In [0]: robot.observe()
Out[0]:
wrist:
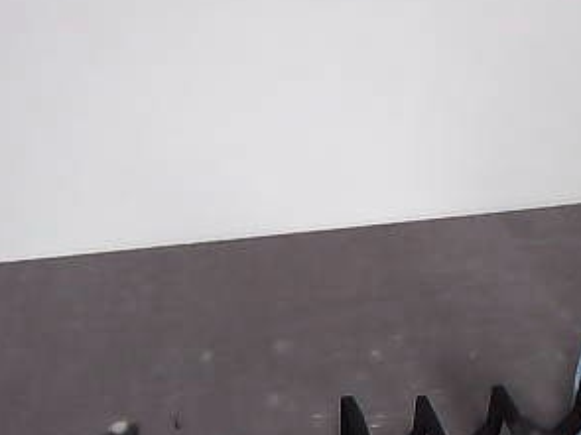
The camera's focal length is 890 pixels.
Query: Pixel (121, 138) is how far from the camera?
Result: 86.5 cm
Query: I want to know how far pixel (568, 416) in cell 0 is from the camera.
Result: 61.2 cm
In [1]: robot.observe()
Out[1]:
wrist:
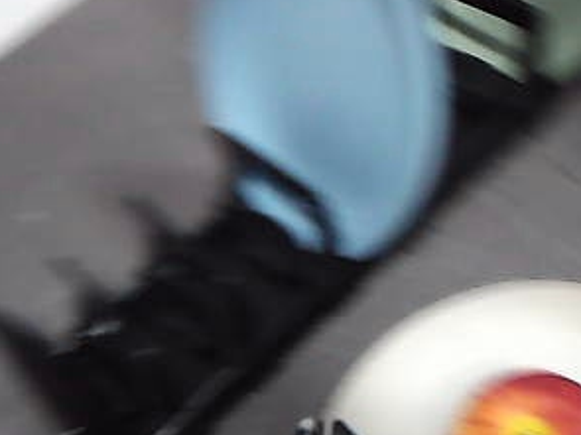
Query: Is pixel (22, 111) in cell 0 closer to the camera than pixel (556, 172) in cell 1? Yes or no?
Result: no
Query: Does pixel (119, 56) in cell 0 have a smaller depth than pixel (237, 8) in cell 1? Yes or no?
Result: no
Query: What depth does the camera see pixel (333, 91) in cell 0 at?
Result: 87.7 cm
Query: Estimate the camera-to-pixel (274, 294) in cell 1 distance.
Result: 51.4 cm
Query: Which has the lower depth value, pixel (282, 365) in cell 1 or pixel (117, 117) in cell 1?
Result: pixel (282, 365) in cell 1
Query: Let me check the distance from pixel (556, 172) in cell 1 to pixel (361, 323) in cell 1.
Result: 14.6 cm
